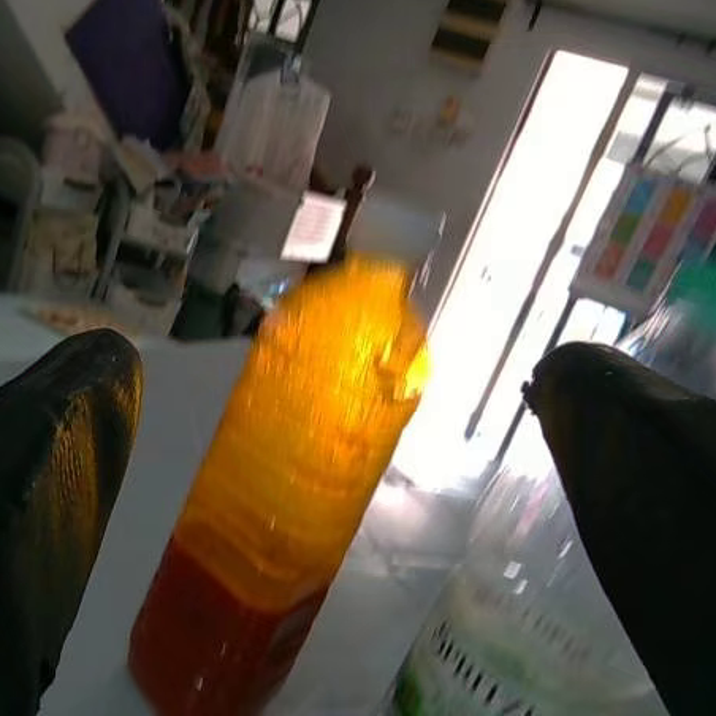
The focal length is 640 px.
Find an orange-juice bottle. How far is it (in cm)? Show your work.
Pixel: (328, 390)
Edge pixels: (207, 455), (358, 524)
Apparent size = √((358 − 207)² + (524 − 455)²) = 166 px
Physical size ≈ 5.7 cm
Distance from the camera = focal length × physical size / apparent size = 640 × 5.7 / 166 = 22.0 cm
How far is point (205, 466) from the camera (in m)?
0.227
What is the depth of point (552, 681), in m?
0.176
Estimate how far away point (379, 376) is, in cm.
20.0
